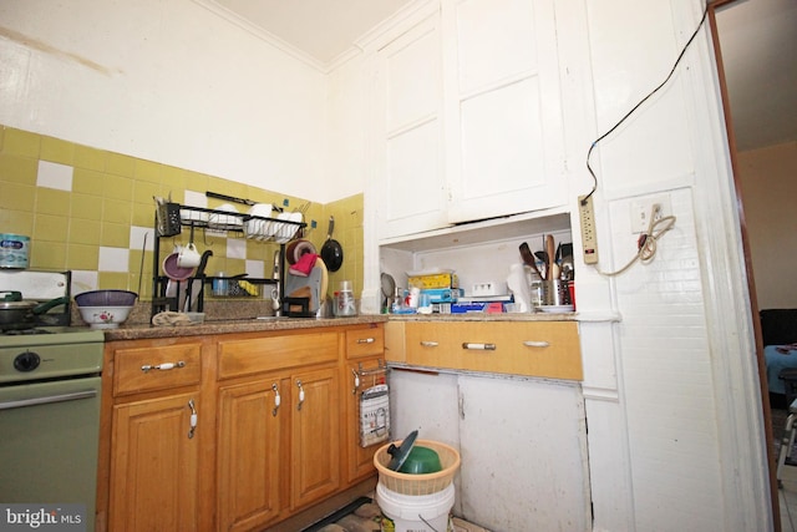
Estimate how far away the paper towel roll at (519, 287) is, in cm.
183.4
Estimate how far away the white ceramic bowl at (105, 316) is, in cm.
126.7
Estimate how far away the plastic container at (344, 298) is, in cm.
216.0
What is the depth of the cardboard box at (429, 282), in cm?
215.2
